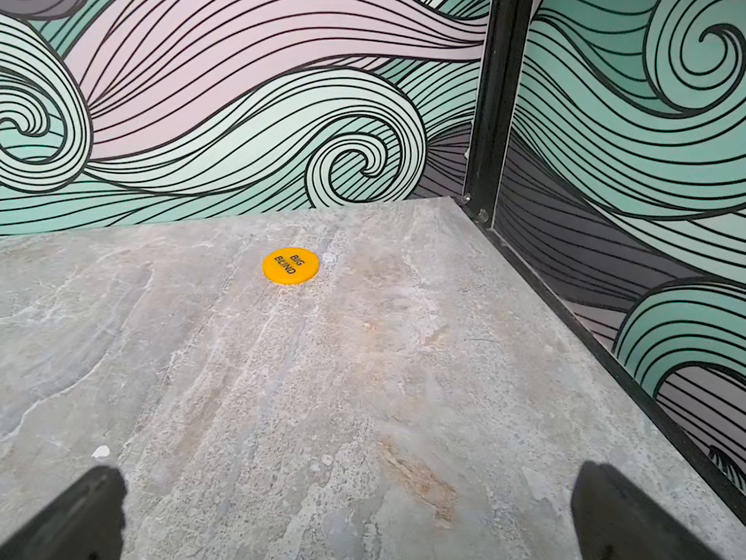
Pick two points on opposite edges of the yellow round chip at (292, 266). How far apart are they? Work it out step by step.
Real size: about 5.1 cm
Edges: (262, 266), (319, 266)
Apparent size = 319 - 262 = 57 px
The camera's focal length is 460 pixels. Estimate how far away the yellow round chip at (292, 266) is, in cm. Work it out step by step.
Depth = focal length * real size / apparent size = 460 * 5.1 / 57 = 41.2 cm
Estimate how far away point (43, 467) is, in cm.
24.1
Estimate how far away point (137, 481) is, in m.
0.236
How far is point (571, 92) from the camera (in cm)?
42.1
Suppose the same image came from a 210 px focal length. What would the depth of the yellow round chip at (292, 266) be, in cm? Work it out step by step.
Depth = focal length * real size / apparent size = 210 * 5.1 / 57 = 18.8 cm
